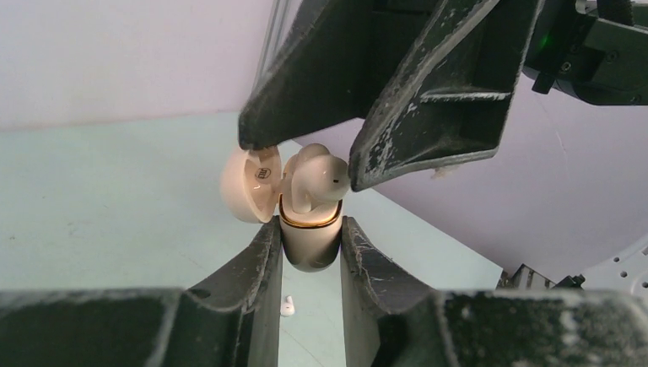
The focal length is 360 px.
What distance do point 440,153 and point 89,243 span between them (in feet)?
1.417

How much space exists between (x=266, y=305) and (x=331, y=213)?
0.149ft

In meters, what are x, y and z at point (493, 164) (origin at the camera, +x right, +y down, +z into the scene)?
(0.321, -0.037, 0.688)

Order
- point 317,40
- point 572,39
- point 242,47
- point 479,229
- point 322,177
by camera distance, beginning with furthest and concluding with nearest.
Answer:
point 242,47 > point 479,229 > point 572,39 > point 317,40 > point 322,177

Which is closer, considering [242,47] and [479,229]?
[479,229]

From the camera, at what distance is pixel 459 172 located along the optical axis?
2.381 feet

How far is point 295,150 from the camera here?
0.828 meters

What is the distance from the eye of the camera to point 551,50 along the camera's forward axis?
8.27 inches

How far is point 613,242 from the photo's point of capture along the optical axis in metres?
0.611

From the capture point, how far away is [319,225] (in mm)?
121

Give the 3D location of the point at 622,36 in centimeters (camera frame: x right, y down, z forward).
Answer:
(15.9, -7.8, 19.2)

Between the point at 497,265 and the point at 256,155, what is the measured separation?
675 millimetres

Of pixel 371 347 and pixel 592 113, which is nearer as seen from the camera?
pixel 371 347

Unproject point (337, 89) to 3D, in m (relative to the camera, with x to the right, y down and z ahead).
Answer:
(0.006, -0.040, 0.153)

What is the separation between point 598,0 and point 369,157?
7.75 inches

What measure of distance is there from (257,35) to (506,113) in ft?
2.676

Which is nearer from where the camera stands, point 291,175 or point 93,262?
point 291,175

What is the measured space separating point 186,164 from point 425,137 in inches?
22.92

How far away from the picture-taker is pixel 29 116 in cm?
56.4

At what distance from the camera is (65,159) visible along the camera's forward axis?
1.754ft

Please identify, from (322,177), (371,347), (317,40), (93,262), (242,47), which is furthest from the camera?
(242,47)

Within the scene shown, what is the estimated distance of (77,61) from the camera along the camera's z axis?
57.8 cm

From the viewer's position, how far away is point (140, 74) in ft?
2.216
